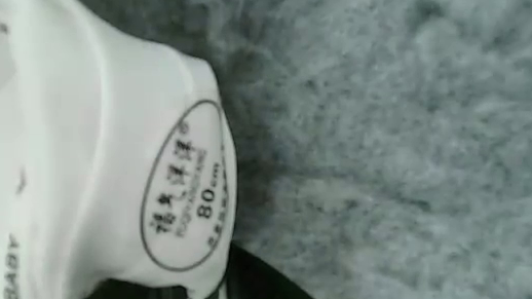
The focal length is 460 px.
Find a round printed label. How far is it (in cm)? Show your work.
Position in the image: (185, 186)
Endpoints: (147, 183), (227, 187)
Span in the image = √((227 − 147)² + (187 − 183)²) = 80 px
True span ≈ 1.7 cm
Depth = focal length × true span ÷ span in the image = 460 × 1.7 ÷ 80 = 9.8 cm
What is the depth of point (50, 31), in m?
0.085
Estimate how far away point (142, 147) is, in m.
0.091
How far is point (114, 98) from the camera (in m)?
0.088
